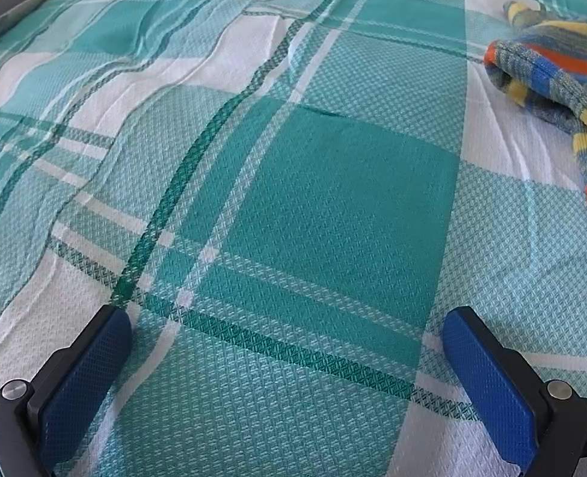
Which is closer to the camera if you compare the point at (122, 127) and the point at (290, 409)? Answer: point at (290, 409)
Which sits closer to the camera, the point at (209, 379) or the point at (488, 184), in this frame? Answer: point at (209, 379)
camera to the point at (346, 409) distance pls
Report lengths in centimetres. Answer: 8
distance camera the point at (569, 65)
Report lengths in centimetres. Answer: 13
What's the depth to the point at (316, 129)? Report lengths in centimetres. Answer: 14
